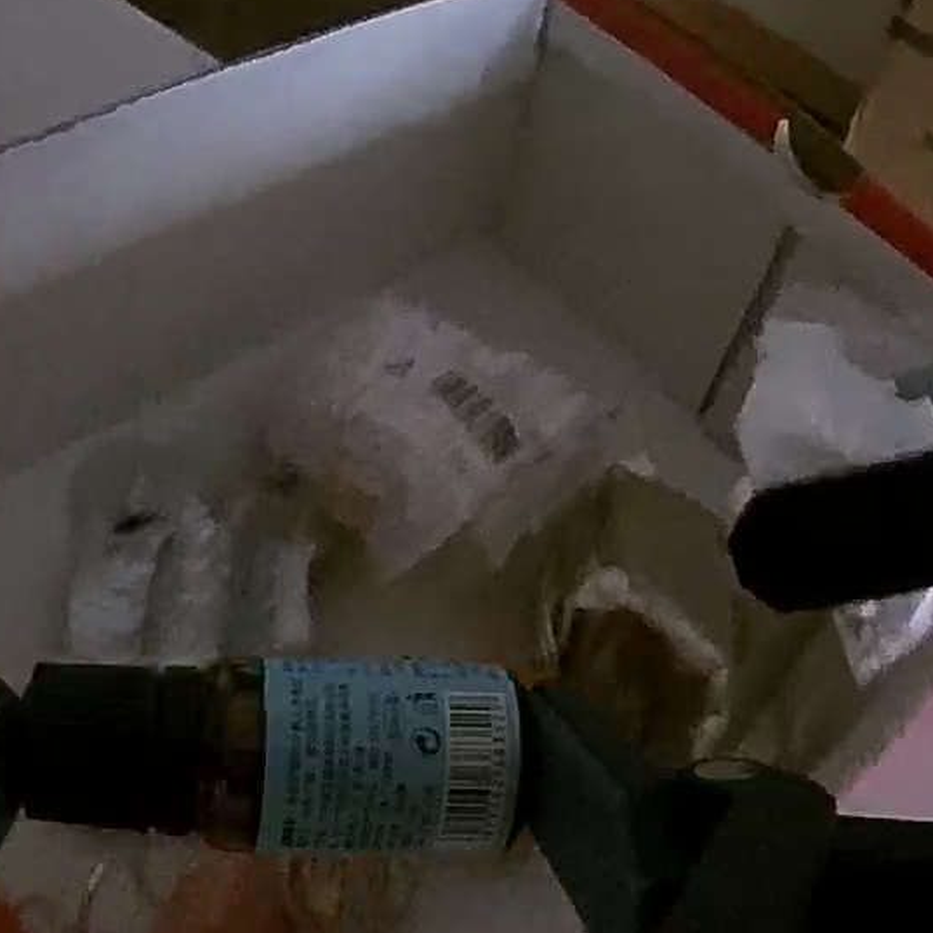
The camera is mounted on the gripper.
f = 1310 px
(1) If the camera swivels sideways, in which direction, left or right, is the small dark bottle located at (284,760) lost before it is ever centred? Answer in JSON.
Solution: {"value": "right"}
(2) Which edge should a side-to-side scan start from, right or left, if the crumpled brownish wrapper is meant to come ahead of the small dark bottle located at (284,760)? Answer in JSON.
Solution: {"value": "right"}
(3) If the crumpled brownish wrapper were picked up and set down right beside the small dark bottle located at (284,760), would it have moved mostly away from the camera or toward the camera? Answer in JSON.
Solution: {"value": "toward the camera"}
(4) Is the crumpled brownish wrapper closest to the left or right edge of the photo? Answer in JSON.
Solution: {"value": "right"}
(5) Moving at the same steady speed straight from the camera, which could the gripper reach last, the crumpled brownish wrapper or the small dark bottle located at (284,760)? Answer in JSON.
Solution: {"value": "the crumpled brownish wrapper"}
